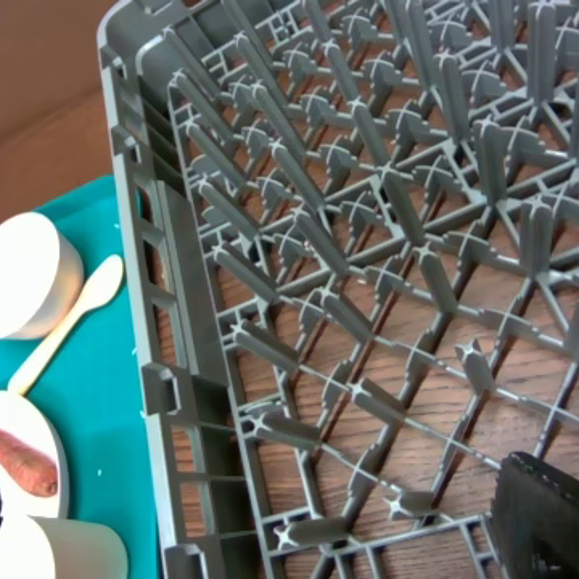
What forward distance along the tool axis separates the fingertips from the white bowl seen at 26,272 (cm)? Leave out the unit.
34.9

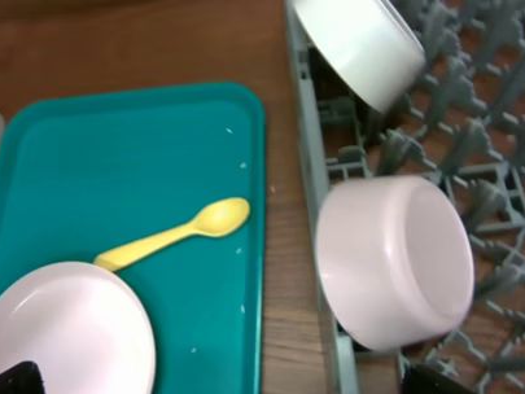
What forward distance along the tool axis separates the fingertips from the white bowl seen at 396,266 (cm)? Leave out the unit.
13.2

